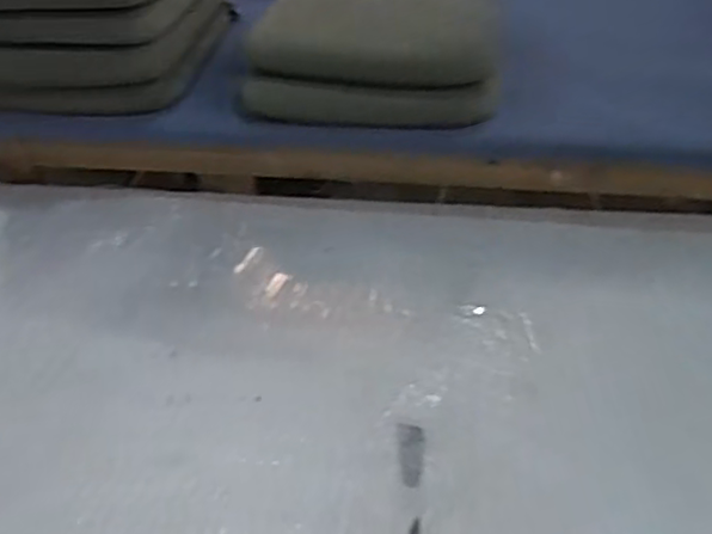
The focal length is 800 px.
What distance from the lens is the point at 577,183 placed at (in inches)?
54.81

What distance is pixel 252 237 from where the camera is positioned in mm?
1369

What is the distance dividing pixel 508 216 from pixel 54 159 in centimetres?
87.0

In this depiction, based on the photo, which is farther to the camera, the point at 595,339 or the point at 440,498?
the point at 595,339

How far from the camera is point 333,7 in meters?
1.39

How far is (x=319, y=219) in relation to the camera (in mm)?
1390

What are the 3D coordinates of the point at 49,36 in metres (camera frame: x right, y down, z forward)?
(-0.550, -0.414, 1.390)

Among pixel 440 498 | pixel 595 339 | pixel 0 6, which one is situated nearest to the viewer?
pixel 440 498

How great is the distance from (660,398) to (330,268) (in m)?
0.53

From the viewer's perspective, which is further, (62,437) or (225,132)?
(225,132)

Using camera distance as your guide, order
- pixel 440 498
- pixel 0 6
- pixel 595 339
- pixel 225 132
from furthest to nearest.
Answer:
pixel 225 132
pixel 0 6
pixel 595 339
pixel 440 498

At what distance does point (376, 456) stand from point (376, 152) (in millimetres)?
599

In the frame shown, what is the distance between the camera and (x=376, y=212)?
54.27 inches

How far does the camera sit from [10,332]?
1188mm

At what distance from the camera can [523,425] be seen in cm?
103.5

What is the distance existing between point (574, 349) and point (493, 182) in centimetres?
38.2

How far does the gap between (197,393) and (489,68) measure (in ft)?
2.37

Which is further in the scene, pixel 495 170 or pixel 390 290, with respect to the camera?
pixel 495 170

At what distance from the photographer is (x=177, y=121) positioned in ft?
4.94

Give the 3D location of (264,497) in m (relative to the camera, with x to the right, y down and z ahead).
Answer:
(-0.110, 0.275, 0.972)

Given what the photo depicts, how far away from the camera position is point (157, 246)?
53.24 inches

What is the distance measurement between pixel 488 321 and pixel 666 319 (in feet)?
0.88

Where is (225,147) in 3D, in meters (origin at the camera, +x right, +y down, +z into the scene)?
(-0.252, -0.230, 1.521)
